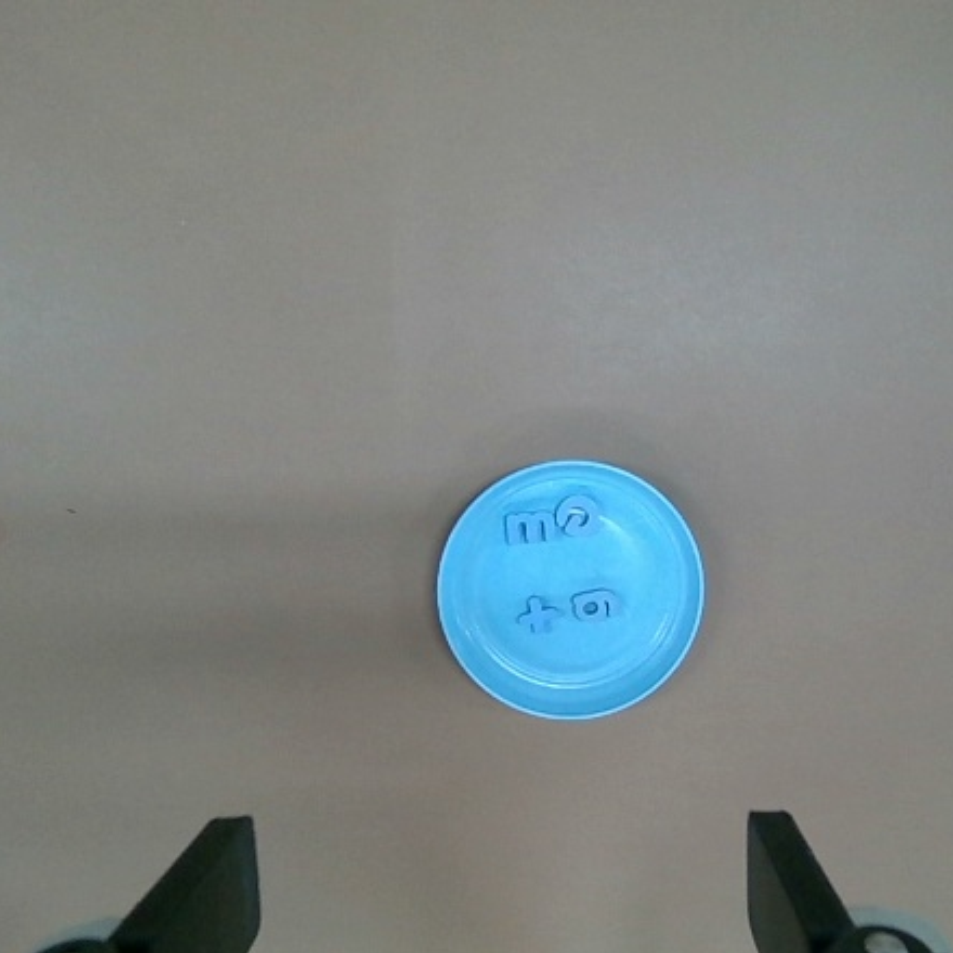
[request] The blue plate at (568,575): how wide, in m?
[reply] 0.196 meters.
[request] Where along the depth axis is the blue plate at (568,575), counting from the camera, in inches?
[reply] 25.1 inches.
